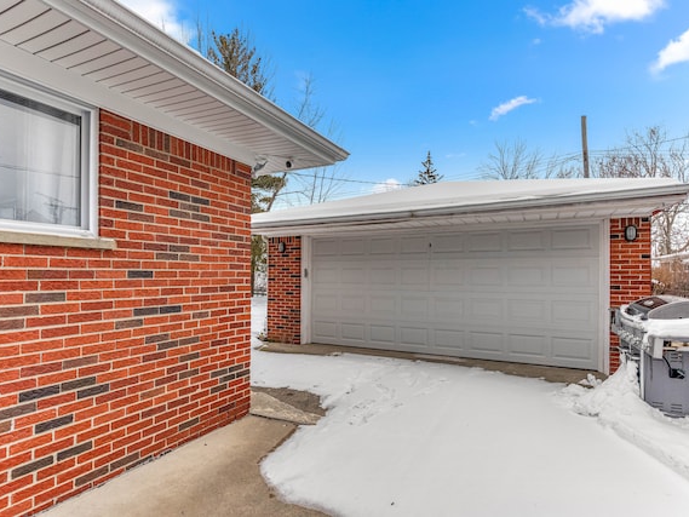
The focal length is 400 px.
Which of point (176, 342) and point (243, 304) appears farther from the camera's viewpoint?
point (243, 304)

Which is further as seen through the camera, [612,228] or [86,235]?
[612,228]

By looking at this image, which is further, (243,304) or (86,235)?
(243,304)

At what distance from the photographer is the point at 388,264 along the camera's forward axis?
7.20 m

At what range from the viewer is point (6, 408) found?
215 cm

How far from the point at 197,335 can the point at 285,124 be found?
6.22ft

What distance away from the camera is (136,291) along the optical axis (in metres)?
2.85

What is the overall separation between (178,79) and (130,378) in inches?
79.7

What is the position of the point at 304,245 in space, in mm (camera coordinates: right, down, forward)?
(-792, -266, 7885)

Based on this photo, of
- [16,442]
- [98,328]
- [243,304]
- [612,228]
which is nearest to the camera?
[16,442]

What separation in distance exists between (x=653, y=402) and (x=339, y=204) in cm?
529

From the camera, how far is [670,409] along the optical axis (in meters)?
3.50

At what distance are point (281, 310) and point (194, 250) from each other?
16.2ft

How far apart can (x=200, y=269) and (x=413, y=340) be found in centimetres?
454

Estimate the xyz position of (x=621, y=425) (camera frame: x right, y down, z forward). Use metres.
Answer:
(2.41, 1.45, 3.40)

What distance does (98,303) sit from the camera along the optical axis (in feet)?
8.57

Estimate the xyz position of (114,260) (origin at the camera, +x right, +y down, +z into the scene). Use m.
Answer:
(-1.56, 0.02, 2.71)

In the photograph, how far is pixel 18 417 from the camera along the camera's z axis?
86.6 inches

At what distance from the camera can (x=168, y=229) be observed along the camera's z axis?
3102 millimetres

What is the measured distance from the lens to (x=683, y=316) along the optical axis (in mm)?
3613

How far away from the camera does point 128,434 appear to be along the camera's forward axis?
9.18 ft

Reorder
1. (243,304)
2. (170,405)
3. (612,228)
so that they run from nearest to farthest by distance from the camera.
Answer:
1. (170,405)
2. (243,304)
3. (612,228)

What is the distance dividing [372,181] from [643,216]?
586 inches
